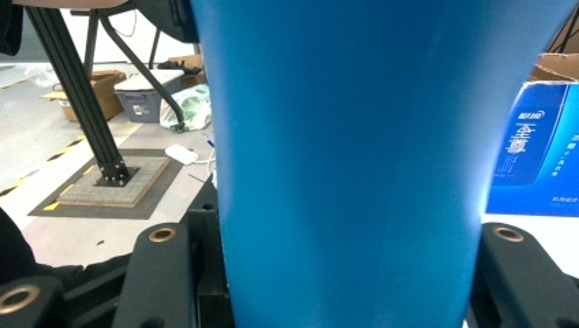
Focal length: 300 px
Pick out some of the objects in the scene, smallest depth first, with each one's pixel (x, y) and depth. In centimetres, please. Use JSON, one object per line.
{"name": "blue cardboard box", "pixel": [537, 166], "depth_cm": 31.6}
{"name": "white power strip", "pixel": [179, 153], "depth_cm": 178.6}
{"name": "gray storage bin", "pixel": [137, 96], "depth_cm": 208.6}
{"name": "white plastic bag", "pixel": [194, 101], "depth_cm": 210.3}
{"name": "brown cardboard box", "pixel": [103, 82], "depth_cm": 218.3}
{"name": "brown cardboard box", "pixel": [191, 60], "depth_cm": 284.6}
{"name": "white plastic bag", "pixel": [44, 75], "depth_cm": 305.5}

